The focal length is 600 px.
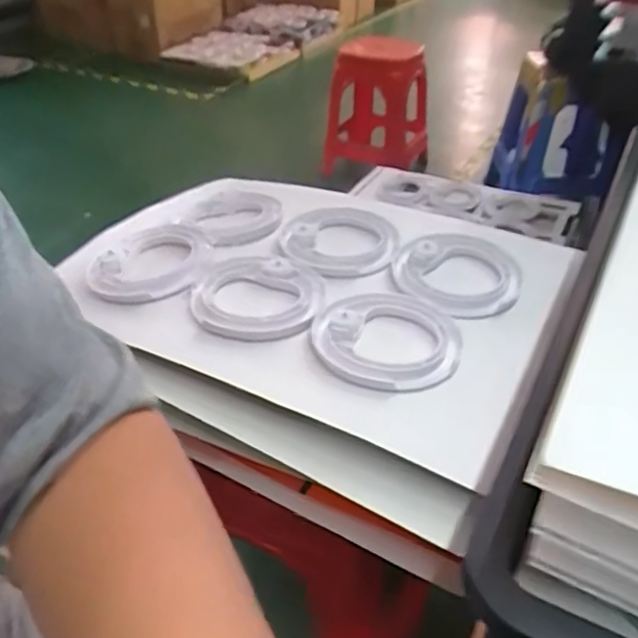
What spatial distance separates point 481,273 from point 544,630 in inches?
18.44

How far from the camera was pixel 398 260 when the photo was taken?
662 mm

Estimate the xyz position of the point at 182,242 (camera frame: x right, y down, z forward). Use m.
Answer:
(-0.152, -0.086, 0.673)

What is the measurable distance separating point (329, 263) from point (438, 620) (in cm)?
35.4

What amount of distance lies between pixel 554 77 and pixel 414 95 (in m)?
0.54

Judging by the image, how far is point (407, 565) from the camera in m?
0.50

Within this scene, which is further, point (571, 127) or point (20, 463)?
point (571, 127)

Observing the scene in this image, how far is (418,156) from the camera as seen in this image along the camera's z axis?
2.29 metres

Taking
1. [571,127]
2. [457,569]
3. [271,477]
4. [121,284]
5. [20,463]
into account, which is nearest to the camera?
[20,463]

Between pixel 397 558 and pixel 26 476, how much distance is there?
33.9cm

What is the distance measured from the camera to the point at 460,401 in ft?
1.61

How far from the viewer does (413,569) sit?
1.638 feet

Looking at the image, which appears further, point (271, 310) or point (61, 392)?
point (271, 310)

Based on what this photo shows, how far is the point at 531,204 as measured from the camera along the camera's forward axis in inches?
57.50

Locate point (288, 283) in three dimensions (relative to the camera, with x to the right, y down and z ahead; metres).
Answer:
(-0.032, -0.037, 0.620)

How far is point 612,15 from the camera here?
777 millimetres

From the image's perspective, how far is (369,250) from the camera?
671 millimetres

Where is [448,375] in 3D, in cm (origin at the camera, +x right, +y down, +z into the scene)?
(11.1, 4.8, 51.6)

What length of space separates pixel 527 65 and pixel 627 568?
1774mm

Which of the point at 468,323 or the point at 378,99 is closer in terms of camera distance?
the point at 468,323

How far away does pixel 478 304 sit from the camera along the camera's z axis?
60.1 cm

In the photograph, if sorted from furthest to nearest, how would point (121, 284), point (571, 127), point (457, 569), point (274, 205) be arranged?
point (571, 127) → point (274, 205) → point (121, 284) → point (457, 569)

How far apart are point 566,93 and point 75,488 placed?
1856 mm
